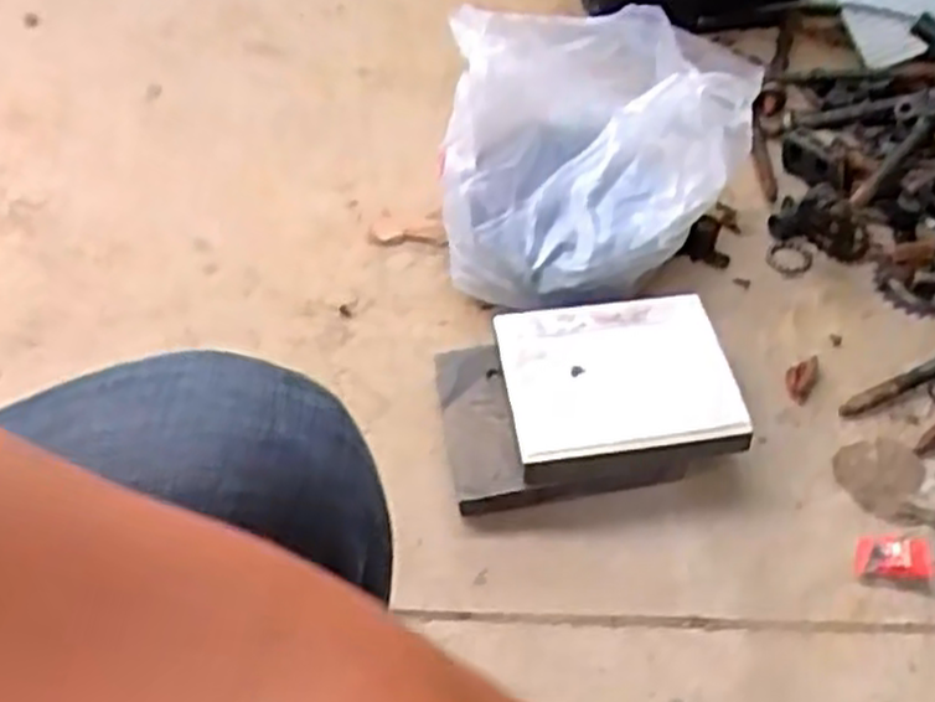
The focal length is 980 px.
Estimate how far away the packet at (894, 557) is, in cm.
74.6
